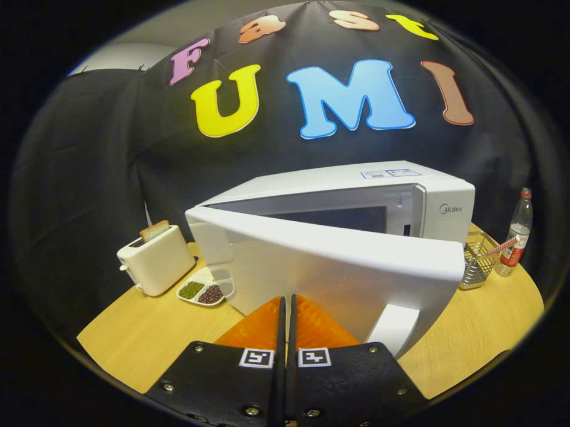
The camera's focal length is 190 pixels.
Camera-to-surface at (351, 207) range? 8.5 inches
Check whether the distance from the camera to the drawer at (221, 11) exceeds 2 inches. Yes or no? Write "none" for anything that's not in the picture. none
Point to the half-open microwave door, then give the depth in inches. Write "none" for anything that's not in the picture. (346, 279), 4.1 inches
